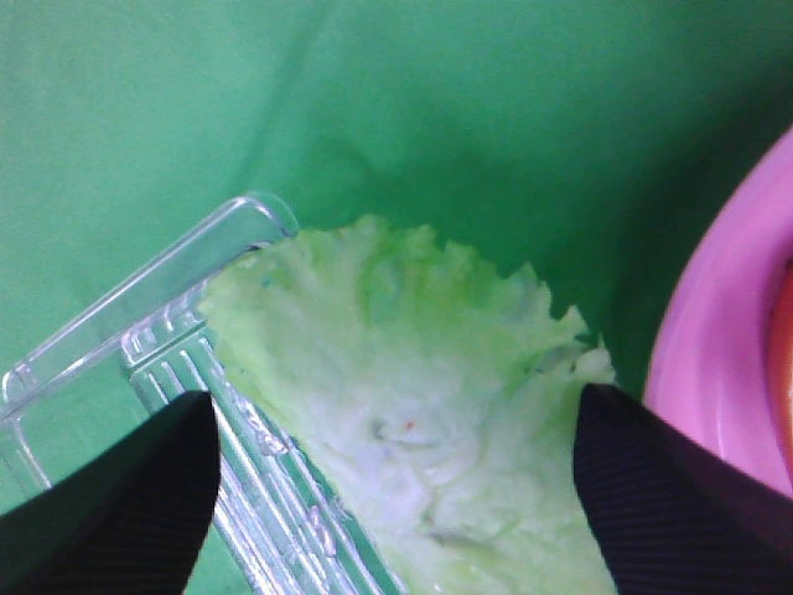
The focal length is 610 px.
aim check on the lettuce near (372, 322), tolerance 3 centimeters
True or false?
true
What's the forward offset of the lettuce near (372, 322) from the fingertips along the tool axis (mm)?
16
